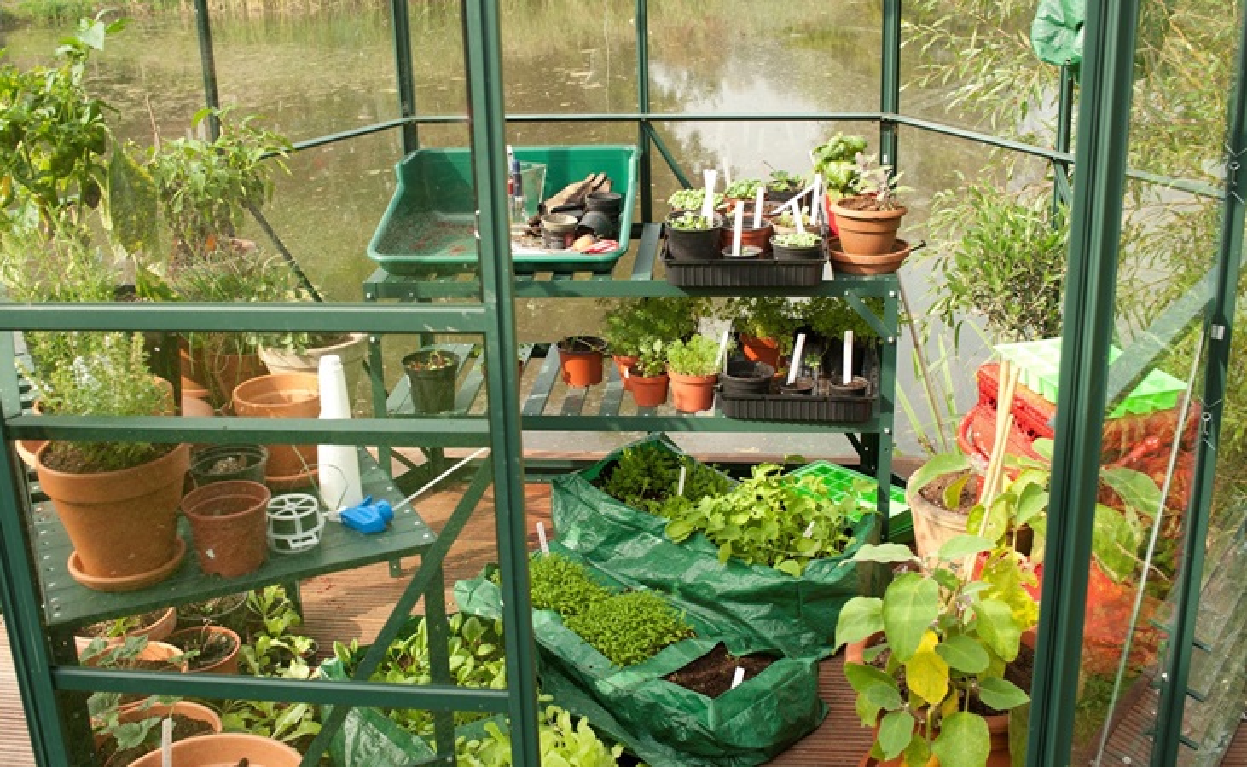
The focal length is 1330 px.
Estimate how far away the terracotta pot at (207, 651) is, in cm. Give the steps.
Edges: (169, 641), (241, 641)
Physical span ≈ 13.2 cm
Apparent span = 241 − 169 = 72 px
Distance = focal length × physical span ÷ apparent span = 1330 × 13.2 ÷ 72 = 243.8 cm
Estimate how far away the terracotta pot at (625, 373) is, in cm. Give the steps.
Edges: (625, 356), (625, 390)
Physical span ≈ 11.9 cm
Apparent span = 390 − 356 = 34 px
Distance = focal length × physical span ÷ apparent span = 1330 × 11.9 ÷ 34 = 465.5 cm
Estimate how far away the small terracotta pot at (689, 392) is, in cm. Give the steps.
Edges: (668, 382), (717, 382)
Physical span ≈ 15.9 cm
Apparent span = 717 − 668 = 49 px
Distance = focal length × physical span ÷ apparent span = 1330 × 15.9 ÷ 49 = 431.6 cm
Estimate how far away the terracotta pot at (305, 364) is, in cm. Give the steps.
Edges: (259, 346), (361, 376)
Physical span ≈ 18.0 cm
Apparent span = √((361 − 259)² + (376 − 346)²) = 106 px
Distance = focal length × physical span ÷ apparent span = 1330 × 18.0 ÷ 106 = 225.8 cm
